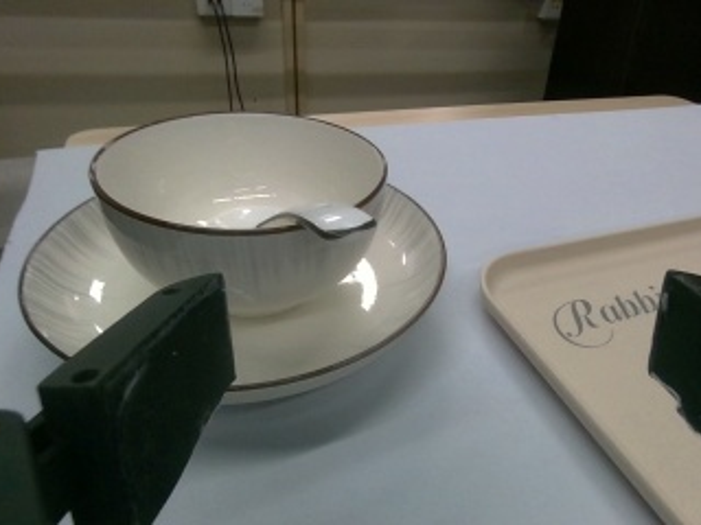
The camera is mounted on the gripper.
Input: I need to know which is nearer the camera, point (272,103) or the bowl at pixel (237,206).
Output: It's the bowl at pixel (237,206).
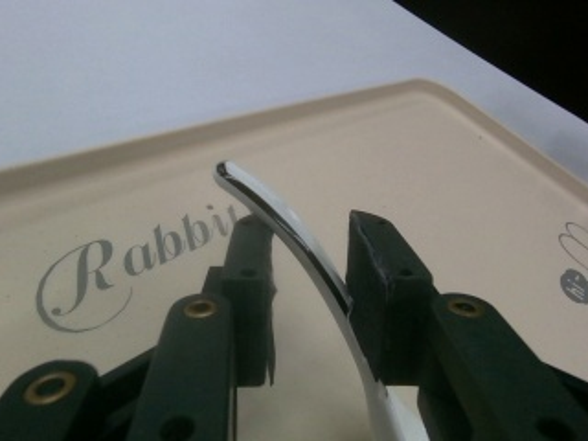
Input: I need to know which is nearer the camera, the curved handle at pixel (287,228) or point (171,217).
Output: It's the curved handle at pixel (287,228).
